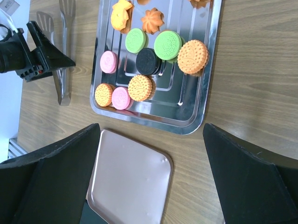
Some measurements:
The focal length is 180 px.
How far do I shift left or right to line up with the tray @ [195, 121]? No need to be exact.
Estimate: 7 cm to the right.
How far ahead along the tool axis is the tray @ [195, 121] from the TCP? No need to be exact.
8 cm or so.
